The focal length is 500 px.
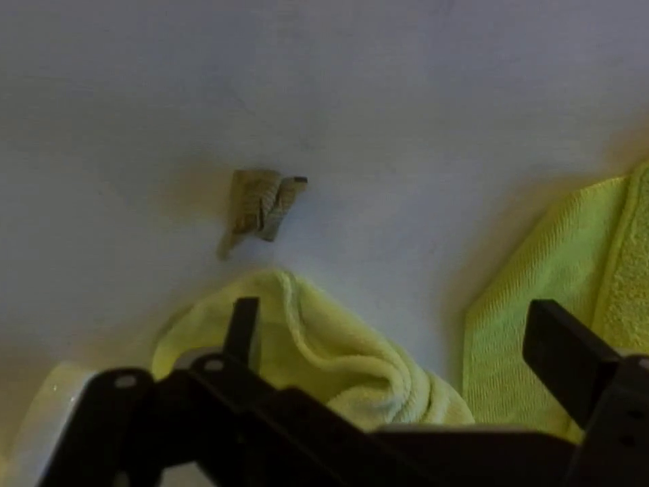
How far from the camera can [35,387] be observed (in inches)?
12.05

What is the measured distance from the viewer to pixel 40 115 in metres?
0.254

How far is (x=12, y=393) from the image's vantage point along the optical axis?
307 mm

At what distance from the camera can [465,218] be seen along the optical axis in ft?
0.914

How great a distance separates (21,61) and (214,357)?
21.8 cm

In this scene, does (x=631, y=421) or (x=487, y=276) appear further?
(x=487, y=276)

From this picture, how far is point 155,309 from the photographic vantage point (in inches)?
11.42

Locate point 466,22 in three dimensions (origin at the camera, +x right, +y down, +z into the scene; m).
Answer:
(0.069, -0.108, 0.248)

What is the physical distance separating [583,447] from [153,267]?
246 millimetres

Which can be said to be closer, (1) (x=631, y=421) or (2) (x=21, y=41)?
(1) (x=631, y=421)

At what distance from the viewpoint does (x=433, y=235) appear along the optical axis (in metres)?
0.281

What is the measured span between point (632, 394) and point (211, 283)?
0.739ft

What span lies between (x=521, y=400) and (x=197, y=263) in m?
0.214

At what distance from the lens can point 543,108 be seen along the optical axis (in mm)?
262

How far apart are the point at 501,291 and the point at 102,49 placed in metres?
0.250

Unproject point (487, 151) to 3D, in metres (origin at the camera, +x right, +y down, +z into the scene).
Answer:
(0.086, -0.049, 0.268)

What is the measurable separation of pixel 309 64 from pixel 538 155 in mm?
130

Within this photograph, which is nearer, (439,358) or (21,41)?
(21,41)

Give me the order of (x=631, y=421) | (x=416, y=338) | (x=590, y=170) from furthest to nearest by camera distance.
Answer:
(x=416, y=338) > (x=590, y=170) > (x=631, y=421)

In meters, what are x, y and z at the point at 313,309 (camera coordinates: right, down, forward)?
(-0.007, 0.038, 0.285)

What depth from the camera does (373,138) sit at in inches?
10.37

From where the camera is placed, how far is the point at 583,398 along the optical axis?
132 millimetres

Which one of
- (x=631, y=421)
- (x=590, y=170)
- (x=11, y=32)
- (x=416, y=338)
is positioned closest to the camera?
(x=631, y=421)
